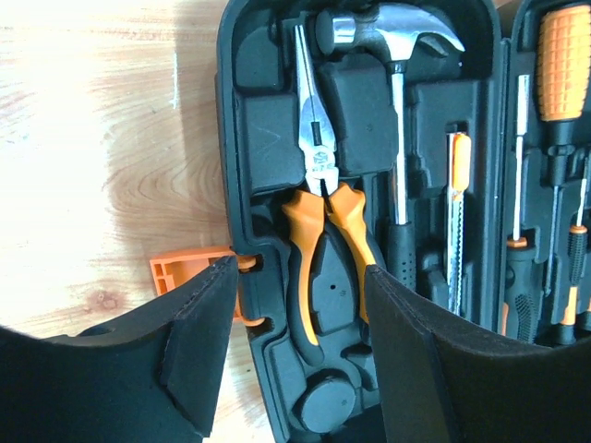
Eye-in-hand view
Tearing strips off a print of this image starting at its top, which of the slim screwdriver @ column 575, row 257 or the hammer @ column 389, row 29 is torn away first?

the hammer

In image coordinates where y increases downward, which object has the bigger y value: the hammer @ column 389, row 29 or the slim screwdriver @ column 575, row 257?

the slim screwdriver

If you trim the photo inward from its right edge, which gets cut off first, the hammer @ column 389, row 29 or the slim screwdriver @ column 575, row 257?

the slim screwdriver

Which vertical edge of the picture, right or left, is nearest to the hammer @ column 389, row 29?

right

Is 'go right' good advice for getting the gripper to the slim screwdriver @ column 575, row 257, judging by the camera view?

yes

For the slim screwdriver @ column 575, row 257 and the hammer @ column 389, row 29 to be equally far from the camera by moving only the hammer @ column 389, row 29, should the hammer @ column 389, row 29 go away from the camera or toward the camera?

away from the camera

